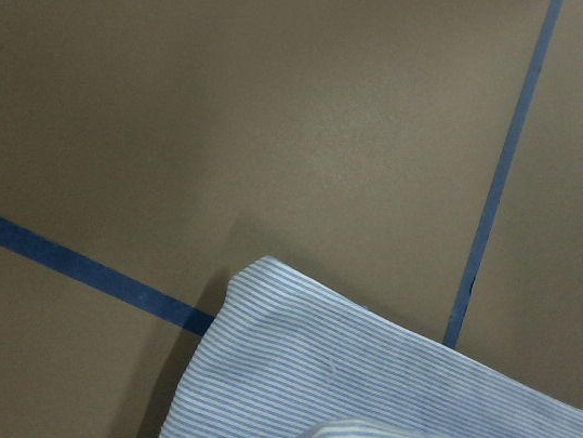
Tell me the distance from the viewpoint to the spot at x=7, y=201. Around 7.7 in.
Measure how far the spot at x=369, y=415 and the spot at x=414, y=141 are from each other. Around 5.8 in.
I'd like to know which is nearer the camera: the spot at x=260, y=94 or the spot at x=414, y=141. The spot at x=260, y=94.
